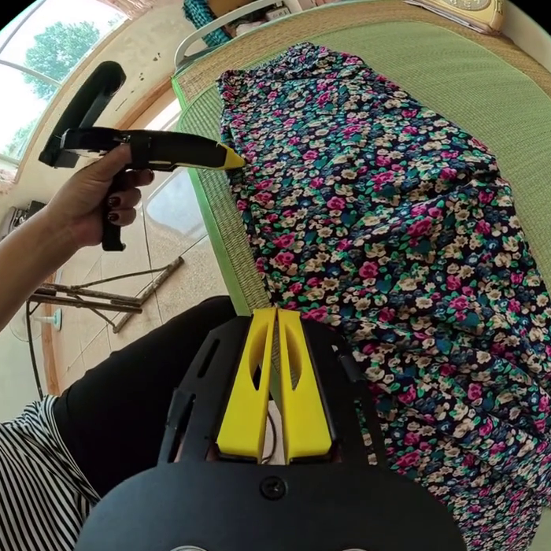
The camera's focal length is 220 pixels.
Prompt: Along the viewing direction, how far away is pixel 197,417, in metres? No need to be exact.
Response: Pixel 197,417 sits about 0.06 m away.

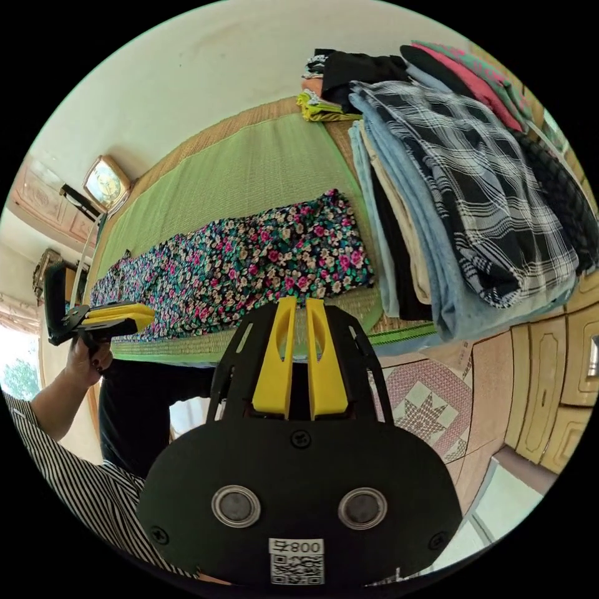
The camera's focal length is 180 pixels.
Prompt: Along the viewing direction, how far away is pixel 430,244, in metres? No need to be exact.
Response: Pixel 430,244 sits about 0.13 m away.

